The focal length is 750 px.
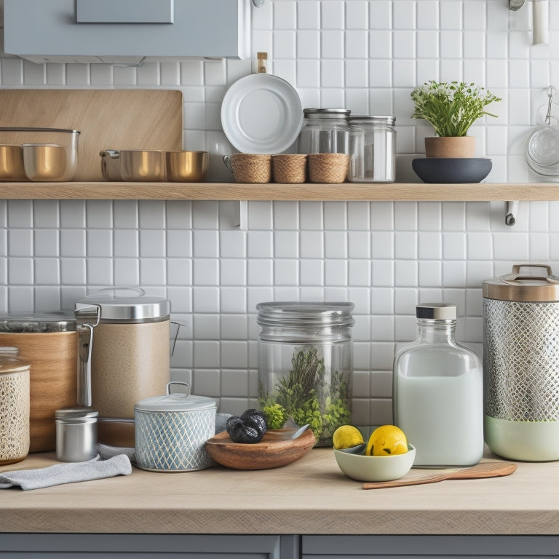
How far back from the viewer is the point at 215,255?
2.12 m

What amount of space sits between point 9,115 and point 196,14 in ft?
2.14

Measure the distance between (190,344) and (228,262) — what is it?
26cm

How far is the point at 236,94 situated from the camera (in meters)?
2.05

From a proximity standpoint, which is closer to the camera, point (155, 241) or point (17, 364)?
point (17, 364)

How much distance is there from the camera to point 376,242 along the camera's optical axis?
210 centimetres

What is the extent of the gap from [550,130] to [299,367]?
0.93 metres

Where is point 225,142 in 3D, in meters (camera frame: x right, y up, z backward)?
(-0.15, 0.38, -2.08)

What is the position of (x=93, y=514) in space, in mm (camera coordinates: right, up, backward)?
(-361, -457, -1461)

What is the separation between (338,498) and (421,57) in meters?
1.21

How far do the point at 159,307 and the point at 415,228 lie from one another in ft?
2.43

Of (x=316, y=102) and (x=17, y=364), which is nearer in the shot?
(x=17, y=364)

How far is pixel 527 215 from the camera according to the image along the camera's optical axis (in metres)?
2.08

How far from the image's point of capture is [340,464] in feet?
5.37

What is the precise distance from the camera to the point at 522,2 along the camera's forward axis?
2.00m

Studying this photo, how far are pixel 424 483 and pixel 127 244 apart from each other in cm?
104

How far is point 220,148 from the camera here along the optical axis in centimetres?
208

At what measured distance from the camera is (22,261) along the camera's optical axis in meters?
2.13

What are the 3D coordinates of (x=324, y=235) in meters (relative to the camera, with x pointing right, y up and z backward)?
(0.13, 0.12, -2.10)

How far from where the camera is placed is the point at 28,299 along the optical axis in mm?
2133
